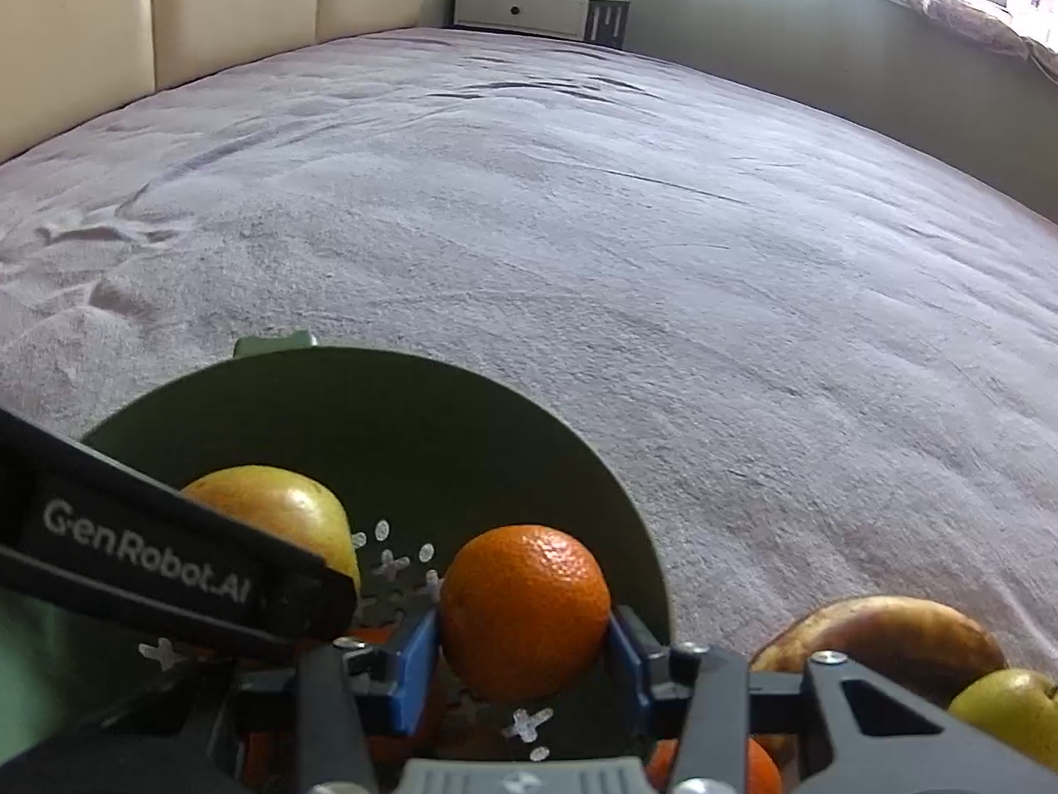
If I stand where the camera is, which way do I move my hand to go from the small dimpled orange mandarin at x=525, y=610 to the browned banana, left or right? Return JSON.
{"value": "right"}
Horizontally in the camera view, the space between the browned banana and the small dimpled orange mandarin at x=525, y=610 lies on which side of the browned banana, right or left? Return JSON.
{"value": "left"}
